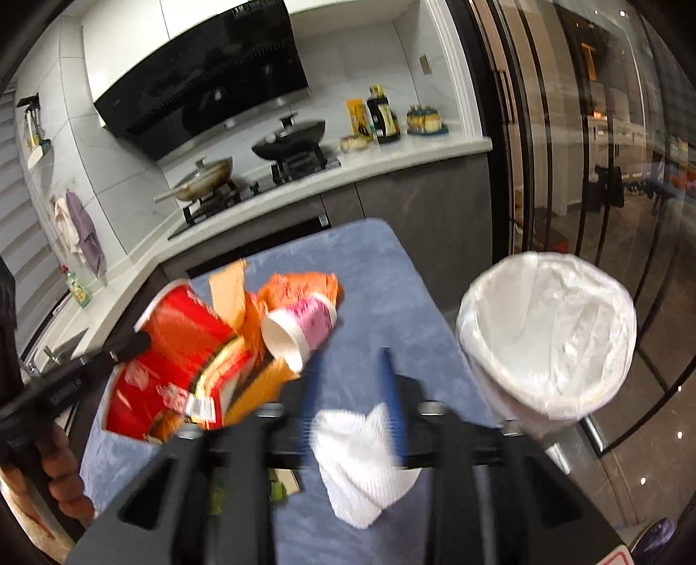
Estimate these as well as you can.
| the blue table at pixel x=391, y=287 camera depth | 15.8 inches. |
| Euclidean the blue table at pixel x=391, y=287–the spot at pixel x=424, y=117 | 36.5 inches. |
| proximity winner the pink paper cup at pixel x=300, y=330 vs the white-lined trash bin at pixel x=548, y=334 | The pink paper cup. |
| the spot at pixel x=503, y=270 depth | 14.1 inches. |
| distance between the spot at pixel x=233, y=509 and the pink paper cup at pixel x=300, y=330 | 10.1 inches. |
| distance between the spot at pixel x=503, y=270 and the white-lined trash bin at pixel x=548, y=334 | 6.7 inches. |
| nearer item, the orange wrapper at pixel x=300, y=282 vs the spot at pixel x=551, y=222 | The orange wrapper at pixel x=300, y=282. |
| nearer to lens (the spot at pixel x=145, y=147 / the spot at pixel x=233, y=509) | The spot at pixel x=233, y=509. |
